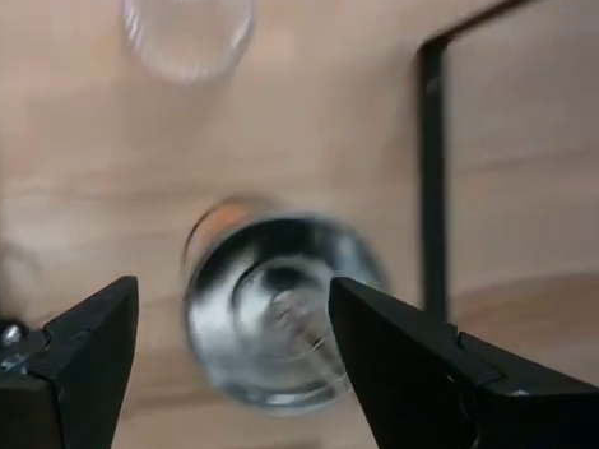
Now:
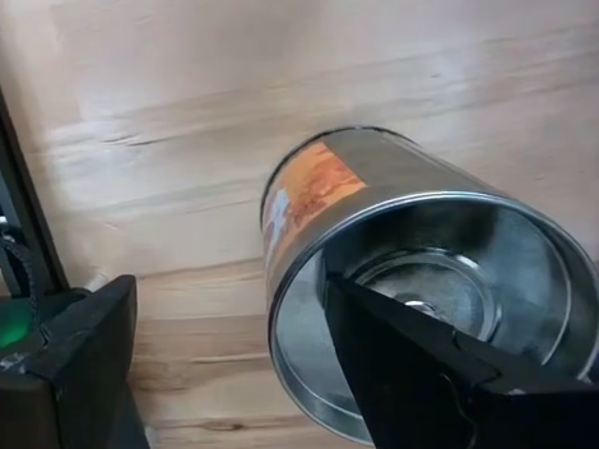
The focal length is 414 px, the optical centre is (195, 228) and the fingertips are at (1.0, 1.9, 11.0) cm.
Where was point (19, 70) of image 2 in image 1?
out of view
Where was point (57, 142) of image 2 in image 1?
[12, 192]
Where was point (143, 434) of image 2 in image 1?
out of view
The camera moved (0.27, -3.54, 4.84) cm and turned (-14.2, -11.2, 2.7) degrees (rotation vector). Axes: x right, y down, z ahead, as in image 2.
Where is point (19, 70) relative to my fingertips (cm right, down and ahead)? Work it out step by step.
Match in image 1: out of view, so can't triangulate
Depth by eye ≈ 17.3 cm
Right of the camera = (x − centre x) × depth ÷ focal length = (19 − 195) × 17.3 ÷ 414 = -7.4 cm
Down from the camera = (y − centre y) × depth ÷ focal length = (70 − 228) × 17.3 ÷ 414 = -6.6 cm
Offset = (right, down, depth) − fingertips = (-7.4, -6.6, 17.3) − (1.0, 1.9, 11.0) = (-8.4, -8.5, 6.3) cm
Between the fingers? no
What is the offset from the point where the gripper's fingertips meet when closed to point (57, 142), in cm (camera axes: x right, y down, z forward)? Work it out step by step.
Match in image 1: (12, 192)
Lens distortion: small
Corrected for the turn = (12, 192) rotated by (14.2, 11.2, -2.7) degrees = (92, 97)
Disparity in y = 97 − 142 = -45 px
Pixels from centre = 97 − 228 = -131 px
Depth = (focal length × move down − pixels from centre × move ahead) ÷ disparity = (414 × (-3.54) − (-131) × 4.84) ÷ (-45) = (-1465.56 − (-634.04)) ÷ (-45) = -831.52 ÷ (-45) = 18.5 cm
Right of the camera = (x − centre x) × depth ÷ focal length = (57 − 195) × 18.5 ÷ 414 = -6.2 cm
Down from the camera = (y − centre y) × depth ÷ focal length = (142 − 228) × 18.5 ÷ 414 = -3.8 cm
Offset = (right, down, depth) − fingertips = (-6.2, -3.8, 18.5) − (1.0, 1.9, 11.0) = (-7.2, -5.7, 7.5) cm
Between the fingers? no
